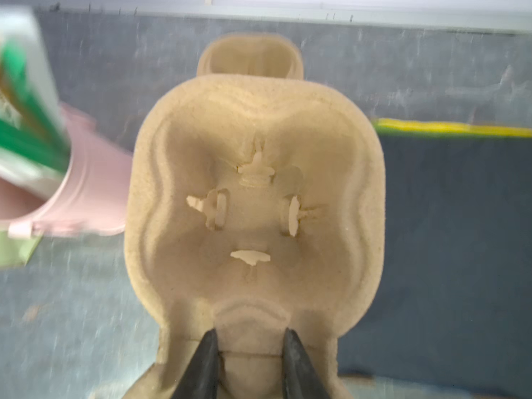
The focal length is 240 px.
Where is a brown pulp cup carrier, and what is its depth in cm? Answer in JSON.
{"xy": [233, 135], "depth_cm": 12.6}
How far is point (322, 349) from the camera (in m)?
0.09
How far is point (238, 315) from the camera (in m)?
0.09
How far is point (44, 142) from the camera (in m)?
0.13
